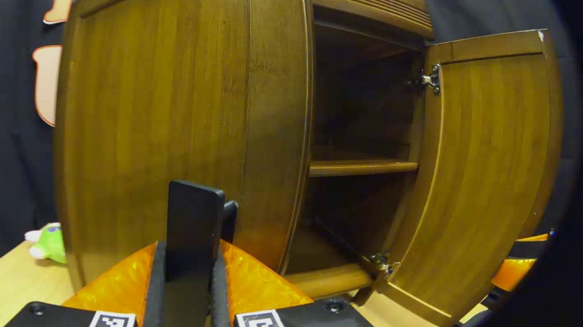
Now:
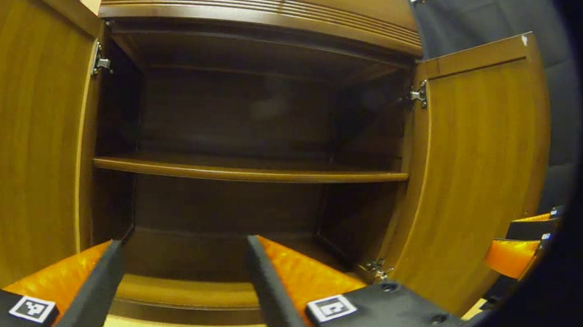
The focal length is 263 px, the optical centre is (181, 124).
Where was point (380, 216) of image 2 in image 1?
[385, 206]
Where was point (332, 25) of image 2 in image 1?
[340, 0]
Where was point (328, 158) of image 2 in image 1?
[327, 141]
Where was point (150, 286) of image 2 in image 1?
hidden
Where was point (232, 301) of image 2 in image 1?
hidden
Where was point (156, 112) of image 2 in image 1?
hidden
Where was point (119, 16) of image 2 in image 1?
out of view
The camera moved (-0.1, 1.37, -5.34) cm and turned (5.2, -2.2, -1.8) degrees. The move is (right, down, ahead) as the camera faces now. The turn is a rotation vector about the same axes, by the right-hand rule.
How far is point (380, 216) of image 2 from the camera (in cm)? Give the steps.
Match in image 1: (385, 206)
Lens distortion: too large to triangulate
Estimated depth: about 40.2 cm
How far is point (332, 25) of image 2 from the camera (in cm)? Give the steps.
Match in image 1: (340, 0)
Lens distortion: too large to triangulate
Estimated depth: about 34.1 cm
